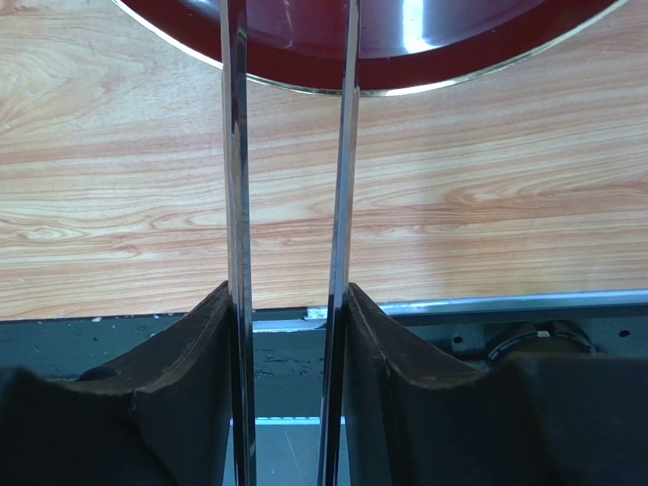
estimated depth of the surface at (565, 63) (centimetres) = 20.9
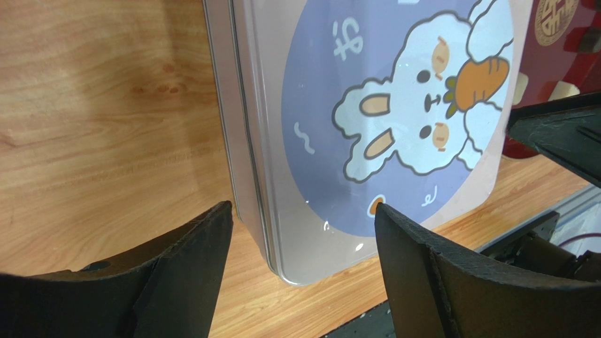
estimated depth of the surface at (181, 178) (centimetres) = 18.2
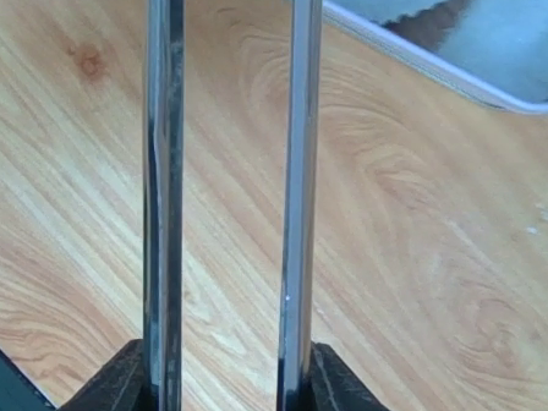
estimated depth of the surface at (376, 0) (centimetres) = 27.7
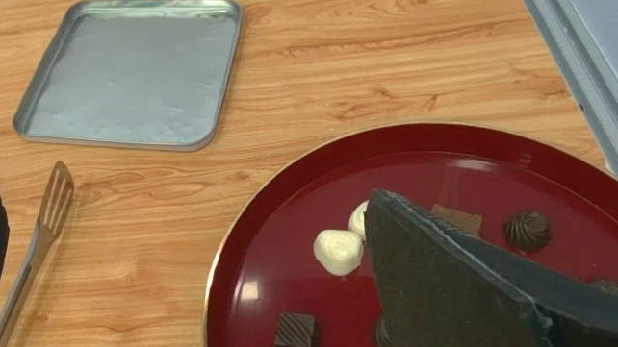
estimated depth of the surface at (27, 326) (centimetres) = 41.7
